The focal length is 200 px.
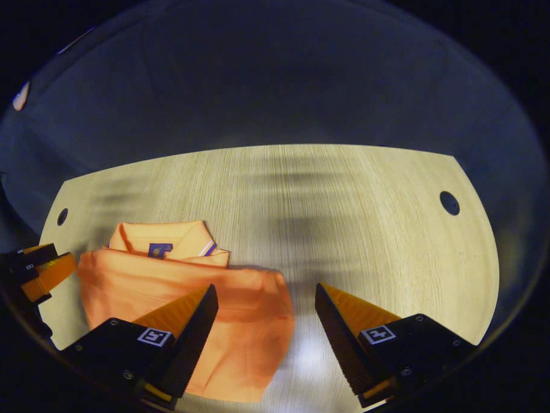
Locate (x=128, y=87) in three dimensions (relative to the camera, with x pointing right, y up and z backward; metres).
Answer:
(-0.191, 0.185, -0.150)

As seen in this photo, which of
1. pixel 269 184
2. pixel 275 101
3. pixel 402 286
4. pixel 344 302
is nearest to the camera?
pixel 344 302

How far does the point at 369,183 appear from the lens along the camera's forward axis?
26.4cm

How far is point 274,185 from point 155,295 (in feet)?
0.747

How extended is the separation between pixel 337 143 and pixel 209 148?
0.219m

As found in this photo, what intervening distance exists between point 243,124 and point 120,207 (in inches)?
10.44

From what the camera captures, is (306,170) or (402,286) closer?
(402,286)

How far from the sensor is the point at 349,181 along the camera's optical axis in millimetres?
268

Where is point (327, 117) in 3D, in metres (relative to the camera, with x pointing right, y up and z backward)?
(0.078, 0.145, -0.246)

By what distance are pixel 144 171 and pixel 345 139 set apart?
370 millimetres

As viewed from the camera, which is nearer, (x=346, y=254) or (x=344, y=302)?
(x=344, y=302)

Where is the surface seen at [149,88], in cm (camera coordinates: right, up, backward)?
(-15.9, 17.8, -16.6)

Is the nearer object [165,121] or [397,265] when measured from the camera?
[397,265]

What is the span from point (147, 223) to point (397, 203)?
0.371 metres

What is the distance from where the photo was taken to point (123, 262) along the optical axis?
0.634 ft

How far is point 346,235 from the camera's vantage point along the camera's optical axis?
22.2 cm

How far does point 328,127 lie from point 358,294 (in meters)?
0.260

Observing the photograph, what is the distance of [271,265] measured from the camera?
0.206 meters

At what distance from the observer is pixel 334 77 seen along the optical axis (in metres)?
0.175

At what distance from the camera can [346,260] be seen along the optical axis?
204 millimetres

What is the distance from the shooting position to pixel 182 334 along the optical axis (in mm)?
72

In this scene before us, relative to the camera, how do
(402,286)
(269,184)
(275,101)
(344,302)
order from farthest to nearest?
1. (269,184)
2. (275,101)
3. (402,286)
4. (344,302)

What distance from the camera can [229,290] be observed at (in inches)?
7.36
